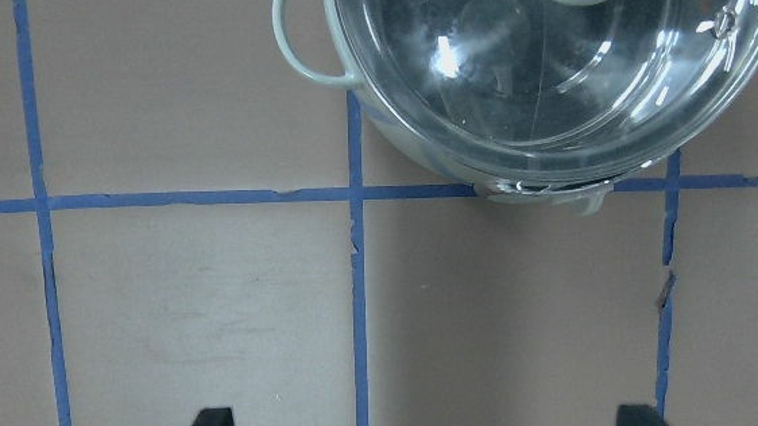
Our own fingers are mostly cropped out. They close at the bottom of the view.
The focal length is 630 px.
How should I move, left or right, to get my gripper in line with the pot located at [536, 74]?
right

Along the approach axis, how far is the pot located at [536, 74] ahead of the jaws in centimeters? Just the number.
30.6

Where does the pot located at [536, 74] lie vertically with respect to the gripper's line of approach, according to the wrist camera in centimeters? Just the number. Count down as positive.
-11.4

